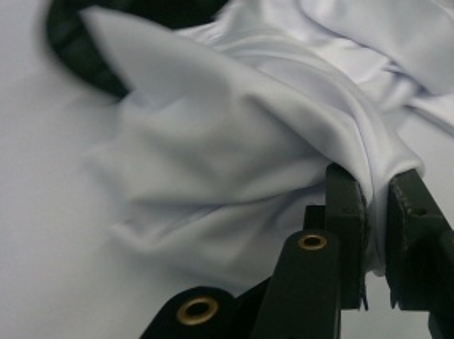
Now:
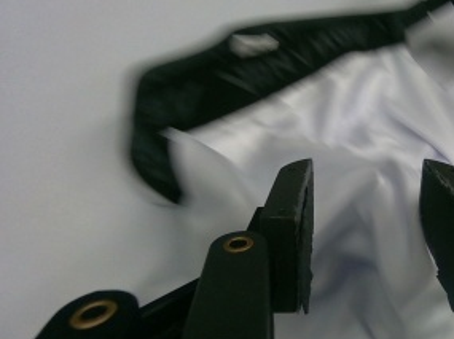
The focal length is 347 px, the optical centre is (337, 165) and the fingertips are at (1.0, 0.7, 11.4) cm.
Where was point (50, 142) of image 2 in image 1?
out of view
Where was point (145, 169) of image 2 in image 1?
[70, 55]
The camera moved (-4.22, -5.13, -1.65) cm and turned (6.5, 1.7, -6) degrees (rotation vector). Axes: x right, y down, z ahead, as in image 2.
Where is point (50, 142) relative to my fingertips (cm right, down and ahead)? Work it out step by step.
Same point in image 1: out of view, so can't triangulate
Estimated depth ≈ 20.9 cm
Right of the camera ≈ -17.5 cm
Down from the camera ≈ -1.4 cm
Offset = (right, down, depth) − fingertips = (-17.5, -1.4, 20.9) − (1.0, 0.7, 11.4) = (-18.5, -2.1, 9.5) cm
Between the fingers? no
